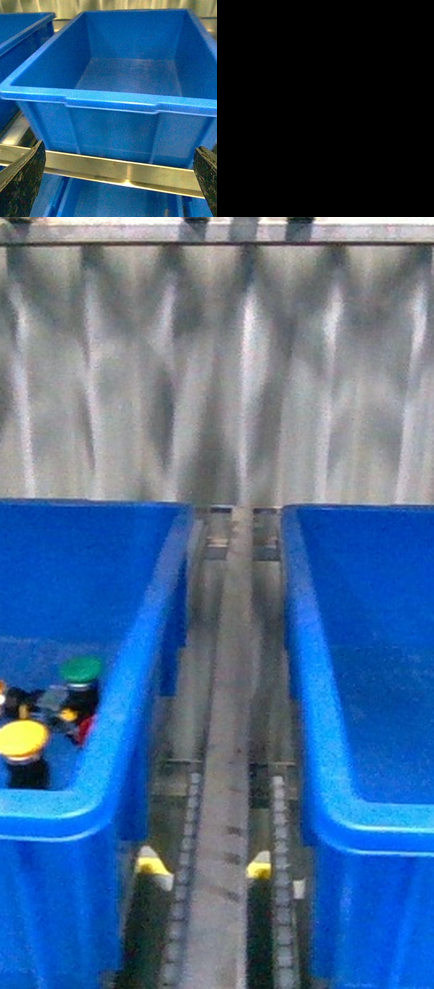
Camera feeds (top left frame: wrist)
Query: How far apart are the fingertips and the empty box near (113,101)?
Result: 129mm
